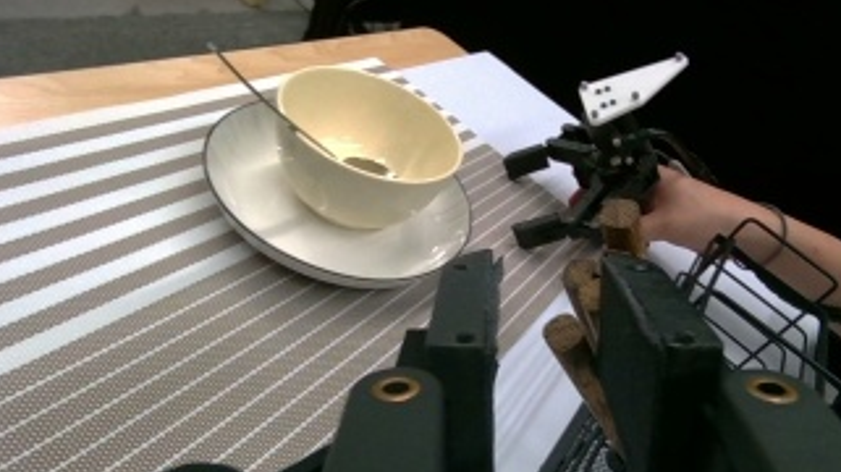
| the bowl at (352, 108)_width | 118 millimeters |
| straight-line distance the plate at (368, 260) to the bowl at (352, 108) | 115 millimeters |
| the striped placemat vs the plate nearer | The striped placemat |
